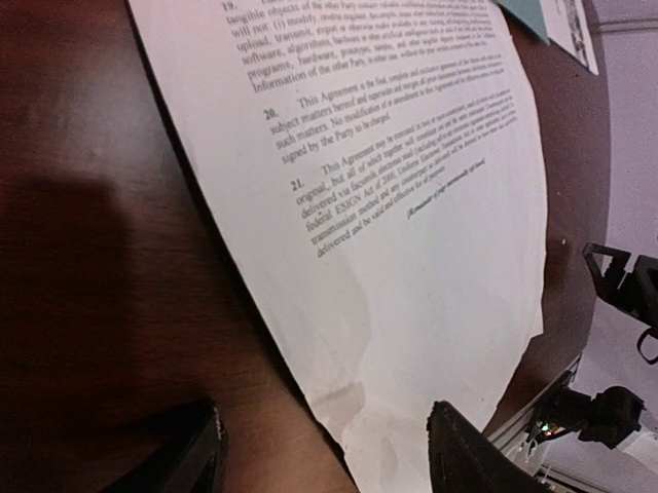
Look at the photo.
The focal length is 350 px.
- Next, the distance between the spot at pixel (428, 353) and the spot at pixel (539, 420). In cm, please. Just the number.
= 39.9
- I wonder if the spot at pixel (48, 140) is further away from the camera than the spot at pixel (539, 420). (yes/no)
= No
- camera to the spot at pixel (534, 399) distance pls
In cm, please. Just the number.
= 31.9
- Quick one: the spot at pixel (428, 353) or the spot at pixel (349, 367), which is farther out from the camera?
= spot at pixel (428, 353)
